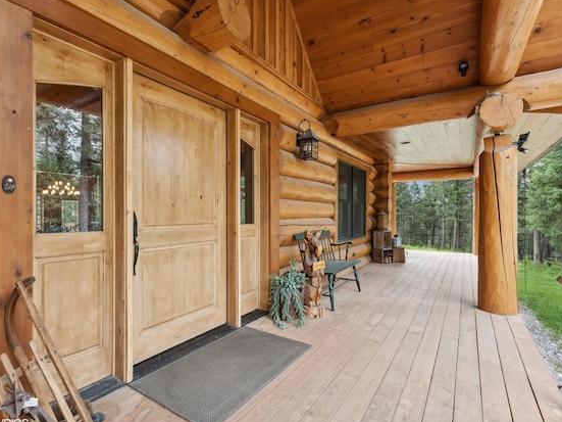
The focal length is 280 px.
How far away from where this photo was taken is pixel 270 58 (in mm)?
3348

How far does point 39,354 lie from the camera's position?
1.15 m

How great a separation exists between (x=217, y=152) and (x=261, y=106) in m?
0.78

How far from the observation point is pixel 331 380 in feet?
6.50

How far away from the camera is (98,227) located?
1867 mm

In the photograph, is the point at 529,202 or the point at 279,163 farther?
the point at 529,202

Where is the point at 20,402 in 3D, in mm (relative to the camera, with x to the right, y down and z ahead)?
(-986, 722, 1016)

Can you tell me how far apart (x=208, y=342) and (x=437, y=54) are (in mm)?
4147

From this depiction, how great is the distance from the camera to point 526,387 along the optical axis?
197 cm

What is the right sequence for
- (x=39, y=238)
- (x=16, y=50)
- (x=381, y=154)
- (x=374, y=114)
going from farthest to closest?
1. (x=381, y=154)
2. (x=374, y=114)
3. (x=39, y=238)
4. (x=16, y=50)

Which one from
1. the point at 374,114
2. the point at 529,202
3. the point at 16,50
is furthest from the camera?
the point at 529,202

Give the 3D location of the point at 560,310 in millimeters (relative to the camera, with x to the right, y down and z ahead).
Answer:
(6999, 2491, 7263)

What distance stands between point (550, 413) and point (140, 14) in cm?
367

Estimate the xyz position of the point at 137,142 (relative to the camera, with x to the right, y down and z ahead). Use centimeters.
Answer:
(-109, -52, 208)

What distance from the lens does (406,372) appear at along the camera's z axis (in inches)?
83.1

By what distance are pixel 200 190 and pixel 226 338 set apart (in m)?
1.41

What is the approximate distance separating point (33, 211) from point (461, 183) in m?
22.6

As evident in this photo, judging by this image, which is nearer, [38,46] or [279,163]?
[38,46]

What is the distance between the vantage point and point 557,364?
353cm

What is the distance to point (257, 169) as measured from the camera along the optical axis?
327 centimetres

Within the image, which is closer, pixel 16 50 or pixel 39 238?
pixel 16 50

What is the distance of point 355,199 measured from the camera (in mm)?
6238

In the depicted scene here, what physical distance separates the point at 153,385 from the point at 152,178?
150 cm
